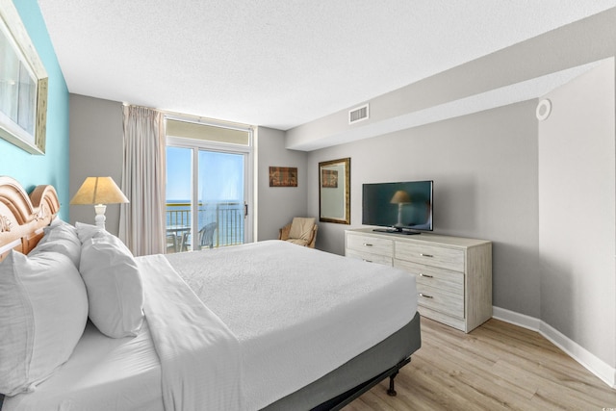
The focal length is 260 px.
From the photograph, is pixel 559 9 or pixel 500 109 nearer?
pixel 559 9

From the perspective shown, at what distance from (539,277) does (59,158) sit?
490 centimetres

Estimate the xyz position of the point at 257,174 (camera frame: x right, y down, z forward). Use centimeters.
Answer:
(-92, -56, 484)

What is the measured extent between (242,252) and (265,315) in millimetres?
1443

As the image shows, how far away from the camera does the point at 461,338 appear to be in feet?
8.07

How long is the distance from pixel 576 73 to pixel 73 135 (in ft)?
17.2

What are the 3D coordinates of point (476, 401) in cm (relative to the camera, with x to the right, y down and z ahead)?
(107, 124, 167)

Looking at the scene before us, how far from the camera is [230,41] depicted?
2.23 metres

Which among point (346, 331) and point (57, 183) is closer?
point (346, 331)

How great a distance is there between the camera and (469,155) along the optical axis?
3.07 metres

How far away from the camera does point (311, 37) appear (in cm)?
217

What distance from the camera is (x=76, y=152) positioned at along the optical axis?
3.38 meters

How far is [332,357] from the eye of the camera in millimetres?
1310

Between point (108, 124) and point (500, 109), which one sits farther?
point (108, 124)

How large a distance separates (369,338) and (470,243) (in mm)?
1860

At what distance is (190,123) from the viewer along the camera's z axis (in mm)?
4309

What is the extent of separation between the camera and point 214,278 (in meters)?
1.88

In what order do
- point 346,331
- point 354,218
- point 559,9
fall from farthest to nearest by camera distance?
point 354,218
point 559,9
point 346,331

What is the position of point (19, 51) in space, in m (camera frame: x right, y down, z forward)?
(-1.47, -0.78, 1.35)

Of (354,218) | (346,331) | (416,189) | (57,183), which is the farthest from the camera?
(354,218)

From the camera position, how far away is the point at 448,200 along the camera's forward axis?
3273mm

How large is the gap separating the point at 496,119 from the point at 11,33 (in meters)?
3.78

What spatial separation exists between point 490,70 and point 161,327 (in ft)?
10.3
